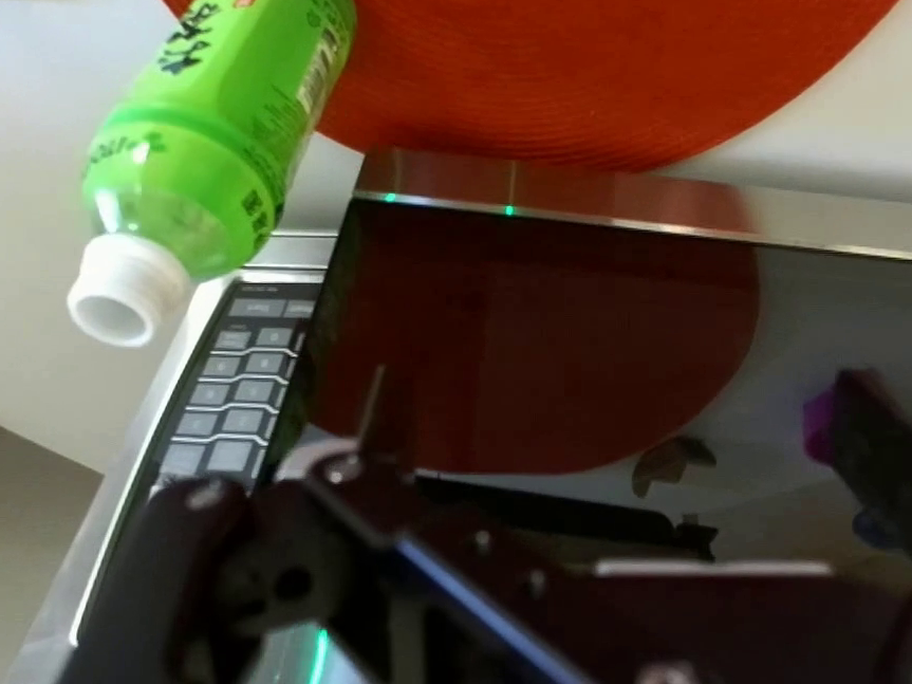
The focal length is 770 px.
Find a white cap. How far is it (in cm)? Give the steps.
Pixel: (129, 291)
Edges: (111, 343), (148, 240)
Apparent size = √((148 - 111)² + (343 - 240)²) = 109 px
Actual size ≈ 3.6 cm
Depth = focal length · actual size / apparent size = 770 · 3.6 / 109 = 25.4 cm
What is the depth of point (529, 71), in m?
0.39
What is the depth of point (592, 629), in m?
0.08
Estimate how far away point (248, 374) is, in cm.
37.8
